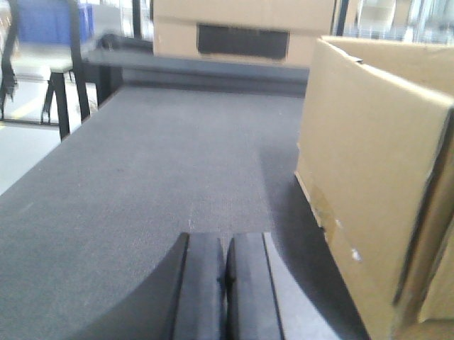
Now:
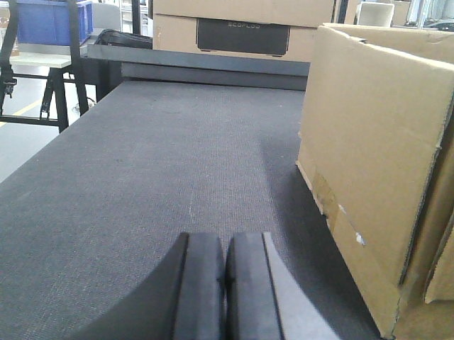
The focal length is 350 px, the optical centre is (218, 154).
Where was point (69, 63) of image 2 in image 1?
[71, 67]
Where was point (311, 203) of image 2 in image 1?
[309, 215]
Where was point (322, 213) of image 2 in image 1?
[320, 226]
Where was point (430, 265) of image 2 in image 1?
[422, 286]
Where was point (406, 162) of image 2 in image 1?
[400, 186]
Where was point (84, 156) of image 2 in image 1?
[85, 165]
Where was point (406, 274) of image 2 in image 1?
[401, 293]
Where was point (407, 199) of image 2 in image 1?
[401, 222]
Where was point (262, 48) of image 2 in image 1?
[261, 54]
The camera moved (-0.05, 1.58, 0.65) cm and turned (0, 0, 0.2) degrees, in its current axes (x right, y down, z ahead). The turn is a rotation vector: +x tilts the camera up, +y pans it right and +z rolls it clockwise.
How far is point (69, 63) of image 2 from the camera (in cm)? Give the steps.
Same point in image 1: (71, 67)
Lens distortion: small
Corrected for the turn = (71, 67) rotated by (0, 0, -0.2) degrees = (71, 68)
Disparity in y = 68 − 63 = 5 px, too small to triangulate
Depth ≈ 146.7 cm
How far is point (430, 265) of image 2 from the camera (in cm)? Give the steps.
Same point in image 1: (422, 286)
Lens distortion: small
Corrected for the turn = (422, 286) rotated by (0, 0, -0.2) degrees = (422, 285)
Disparity in y = 285 − 265 = 20 px
Pixels from centre = 285 − 154 = 131 px
Depth = (focal length × move down − pixels from centre × move ahead) / disparity = (350 × 1.58 − 131 × 0.65) / 20 = (553 − 85.15) / 20 = 467.85 / 20 = 23.4 cm
